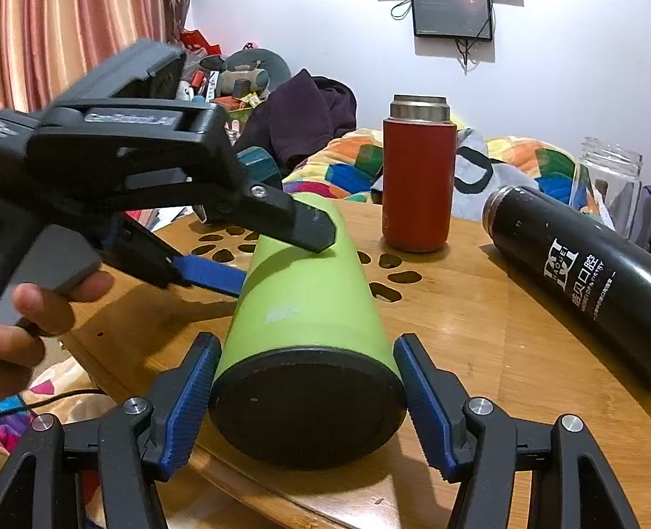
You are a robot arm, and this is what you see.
<question>How far away from the viewer does the red cup @ column 415, row 174 sit? Use inches. Return JSON.</question>
<answer>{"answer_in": 9.6}</answer>
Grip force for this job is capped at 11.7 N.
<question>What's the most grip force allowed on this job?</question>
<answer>The grip force may go up to 11.7 N.</answer>
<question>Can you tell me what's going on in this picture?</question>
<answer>A green tumbler lies on a wooden table between the jaws of a black and blue gripper, while a second hand-held gripper reaches in from the left and other bottles sit nearby.</answer>
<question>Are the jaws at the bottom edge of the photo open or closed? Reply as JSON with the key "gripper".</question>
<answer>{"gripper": "open"}</answer>
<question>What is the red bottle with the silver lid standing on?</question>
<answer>A wooden tabletop</answer>
